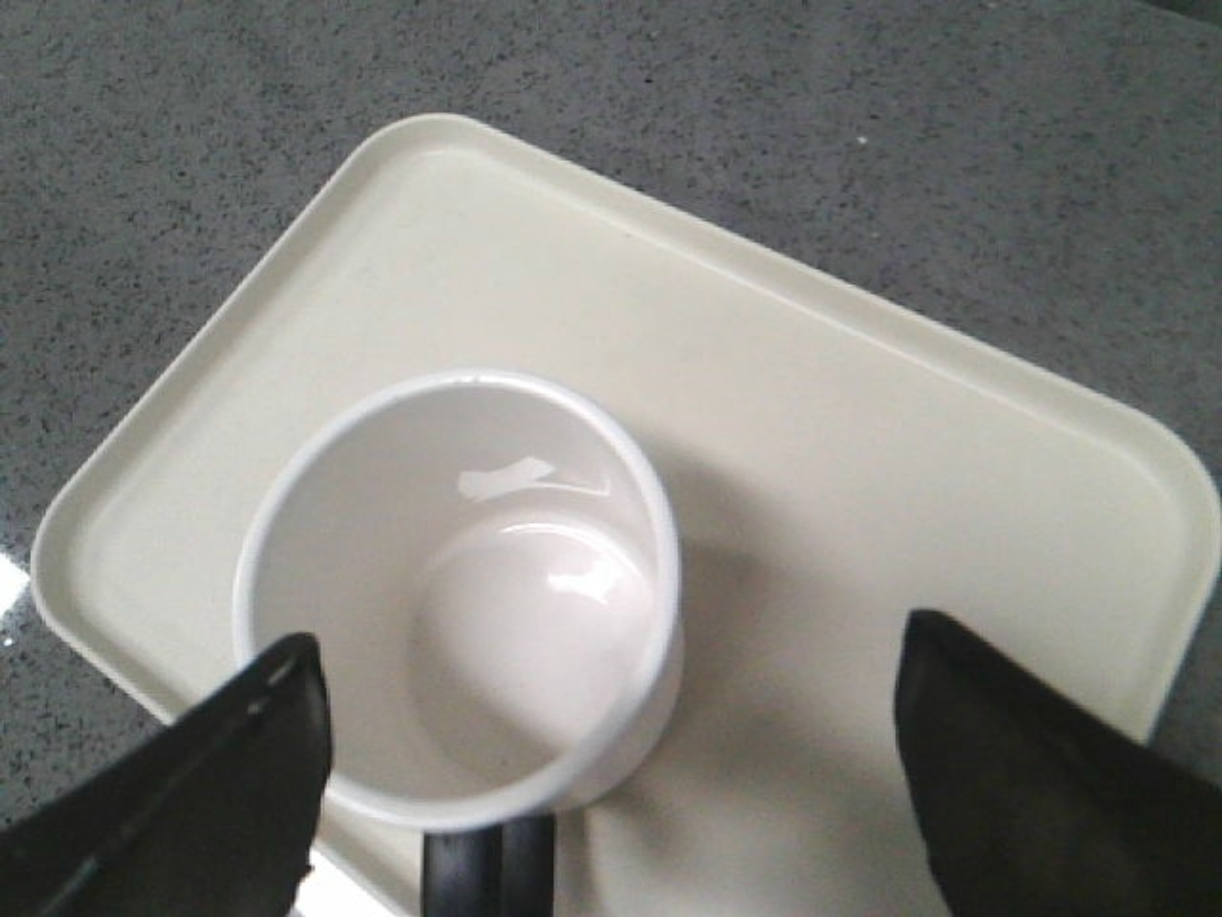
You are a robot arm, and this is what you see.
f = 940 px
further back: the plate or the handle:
the plate
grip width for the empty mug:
9.8 cm
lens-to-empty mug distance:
28.1 cm
